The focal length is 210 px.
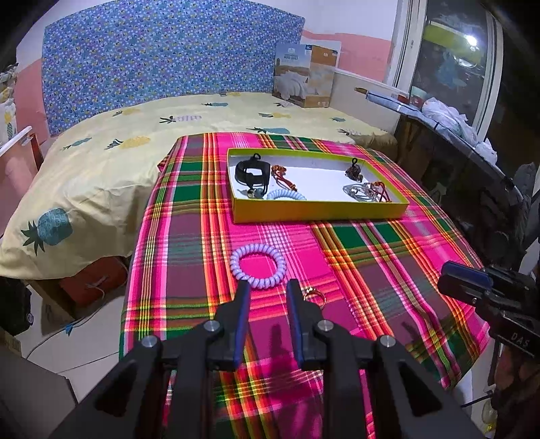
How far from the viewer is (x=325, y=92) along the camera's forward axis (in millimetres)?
1299

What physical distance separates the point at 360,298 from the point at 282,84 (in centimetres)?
169.2

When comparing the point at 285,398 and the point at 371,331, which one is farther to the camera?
the point at 371,331

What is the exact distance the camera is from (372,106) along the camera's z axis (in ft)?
3.78

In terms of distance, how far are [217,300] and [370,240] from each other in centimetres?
20.2

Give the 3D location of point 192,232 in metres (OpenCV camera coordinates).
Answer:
(-0.081, 0.001, 0.215)

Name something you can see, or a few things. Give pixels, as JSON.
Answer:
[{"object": "gold ring", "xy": [315, 296]}, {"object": "purple coil bracelet", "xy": [258, 266]}]

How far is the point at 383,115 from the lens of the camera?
1.12 metres

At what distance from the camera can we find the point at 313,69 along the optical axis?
1.09 meters

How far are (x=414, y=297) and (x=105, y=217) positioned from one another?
1.947 ft

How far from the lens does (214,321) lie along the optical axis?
78mm

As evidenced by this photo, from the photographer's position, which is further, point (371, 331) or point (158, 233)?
point (158, 233)

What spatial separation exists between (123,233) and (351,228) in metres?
0.50

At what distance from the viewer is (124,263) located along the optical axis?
57.3 centimetres

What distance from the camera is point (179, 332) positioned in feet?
0.45

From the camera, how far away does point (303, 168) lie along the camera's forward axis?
0.36 m

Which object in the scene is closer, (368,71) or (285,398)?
(285,398)

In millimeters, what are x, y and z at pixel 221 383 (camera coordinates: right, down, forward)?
(-32, 107, 115)
